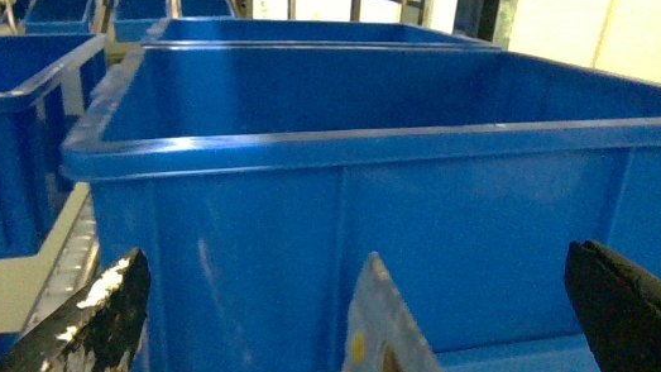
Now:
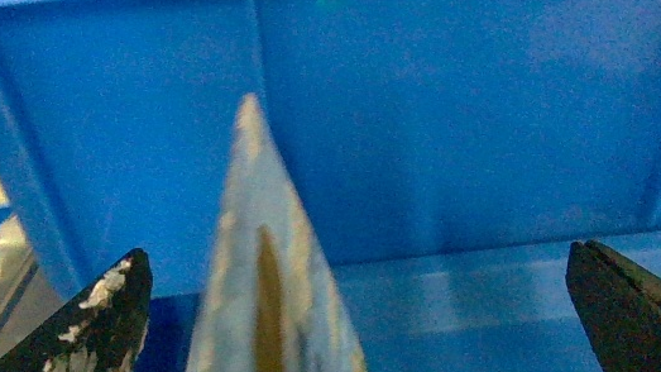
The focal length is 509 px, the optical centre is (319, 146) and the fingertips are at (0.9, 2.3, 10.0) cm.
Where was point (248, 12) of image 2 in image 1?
[340, 184]
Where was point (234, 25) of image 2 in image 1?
[327, 193]
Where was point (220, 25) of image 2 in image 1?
[318, 192]
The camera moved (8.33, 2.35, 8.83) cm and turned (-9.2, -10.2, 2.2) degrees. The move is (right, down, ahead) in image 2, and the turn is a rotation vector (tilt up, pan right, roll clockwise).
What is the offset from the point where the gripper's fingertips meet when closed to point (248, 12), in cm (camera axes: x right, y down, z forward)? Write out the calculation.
In image 1: (340, 184)
Lens distortion: small
Corrected for the turn = (340, 184) rotated by (9.2, 10.2, -2.2) degrees = (433, 99)
Parallax in x = 433 - 248 = 185 px
Pixels from centre = 433 - 319 = 114 px
Depth = (focal length * move right - pixels from centre * move ahead) / parallax = (509 * 8.33 - 114 * 8.83) / 185 = (4239.97 - 1006.62) / 185 = 3233.35 / 185 = 17.5 cm
Right of the camera = (x - centre x) * depth / focal length = (248 - 319) * 17.5 / 509 = -2.4 cm
Down from the camera = (y - centre y) * depth / focal length = (12 - 146) * 17.5 / 509 = -4.6 cm
From the fingertips = (right, down, depth) - fingertips = (-2.4, -4.6, 17.5) - (0.9, 2.3, 10.0) = (-3.3, -6.9, 7.5) cm
Between the fingers? no
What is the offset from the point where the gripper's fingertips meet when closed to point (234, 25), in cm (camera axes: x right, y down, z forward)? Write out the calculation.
In image 1: (327, 193)
Lens distortion: small
Corrected for the turn = (327, 193) rotated by (9.2, 10.2, -2.2) degrees = (419, 109)
Parallax in x = 419 - 234 = 185 px
Pixels from centre = 419 - 319 = 100 px
Depth = (focal length * move right - pixels from centre * move ahead) / parallax = (509 * 8.33 - 100 * 8.83) / 185 = (4239.97 - 883) / 185 = 3356.97 / 185 = 18.1 cm
Right of the camera = (x - centre x) * depth / focal length = (234 - 319) * 18.1 / 509 = -3.0 cm
Down from the camera = (y - centre y) * depth / focal length = (25 - 146) * 18.1 / 509 = -4.3 cm
From the fingertips = (right, down, depth) - fingertips = (-3.0, -4.3, 18.1) - (0.9, 2.3, 10.0) = (-3.9, -6.6, 8.1) cm
Between the fingers? no
